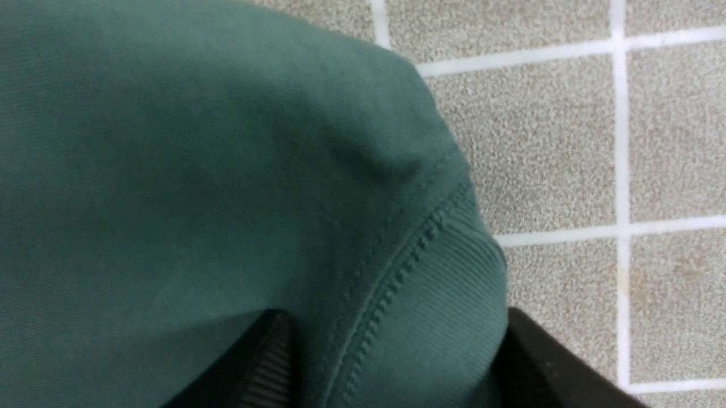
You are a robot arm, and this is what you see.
Q: Of pixel (369, 382) and pixel (557, 23), which lies nearer to the camera?
A: Pixel (369, 382).
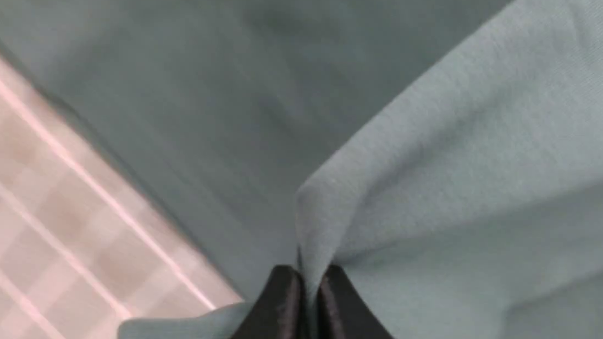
Q: Of pixel (10, 237) and pixel (294, 0), which lies nearer to the camera?
A: Pixel (294, 0).
